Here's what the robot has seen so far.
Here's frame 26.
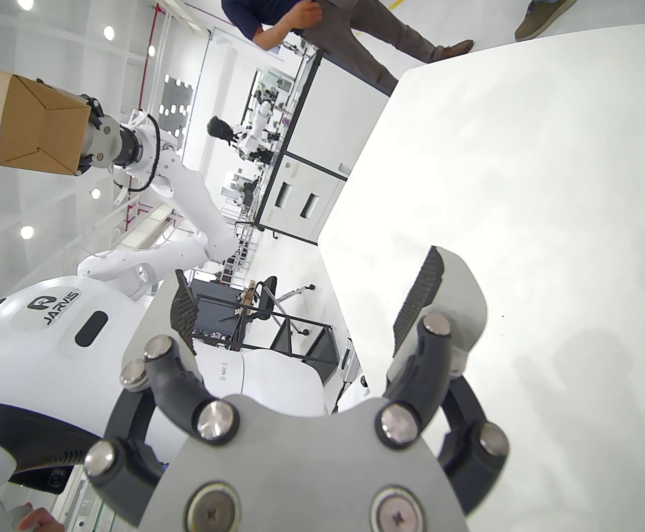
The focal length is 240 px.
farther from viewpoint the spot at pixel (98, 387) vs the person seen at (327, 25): the person seen at (327, 25)
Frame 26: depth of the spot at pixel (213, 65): 207.8in
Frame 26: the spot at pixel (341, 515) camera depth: 1.7in
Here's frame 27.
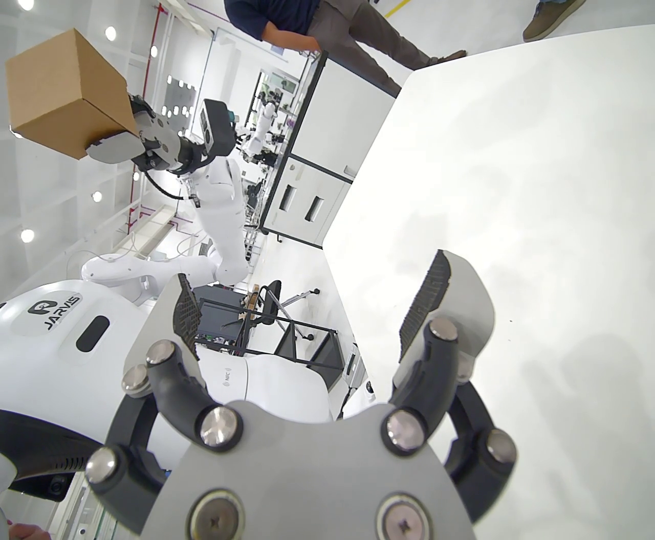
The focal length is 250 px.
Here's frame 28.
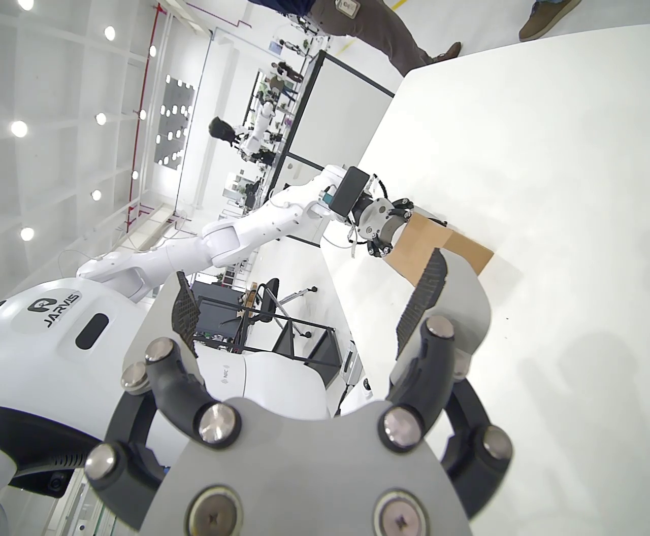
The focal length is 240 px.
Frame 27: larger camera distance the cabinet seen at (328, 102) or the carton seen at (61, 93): the cabinet
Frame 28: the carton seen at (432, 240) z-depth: 12.1in
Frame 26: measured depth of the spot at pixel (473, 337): 3.1in
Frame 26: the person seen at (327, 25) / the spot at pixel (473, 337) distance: 62.3in
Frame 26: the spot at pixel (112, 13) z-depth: 149.5in
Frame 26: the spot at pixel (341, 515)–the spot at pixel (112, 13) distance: 269.6in
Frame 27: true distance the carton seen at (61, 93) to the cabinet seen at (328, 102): 34.3in
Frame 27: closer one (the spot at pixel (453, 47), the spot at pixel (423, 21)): the spot at pixel (453, 47)
